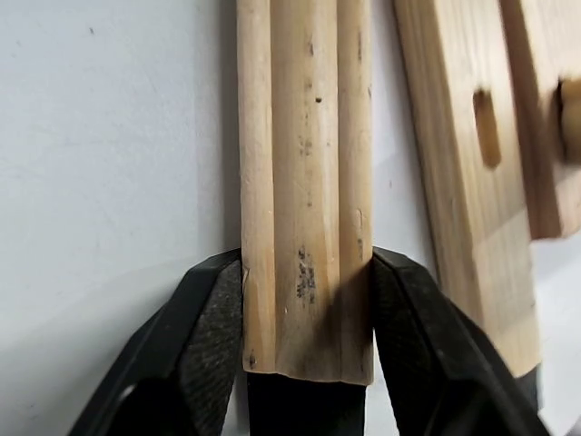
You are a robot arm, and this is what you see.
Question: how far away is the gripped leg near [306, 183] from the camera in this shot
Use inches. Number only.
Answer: 3.3

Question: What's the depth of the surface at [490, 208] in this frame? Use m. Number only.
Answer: 0.112

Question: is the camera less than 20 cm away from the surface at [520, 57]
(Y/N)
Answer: Y

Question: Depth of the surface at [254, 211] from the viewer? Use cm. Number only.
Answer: 8.4

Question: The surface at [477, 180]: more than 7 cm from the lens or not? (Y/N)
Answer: Y

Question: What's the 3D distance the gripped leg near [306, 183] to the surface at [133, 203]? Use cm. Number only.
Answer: 5.5

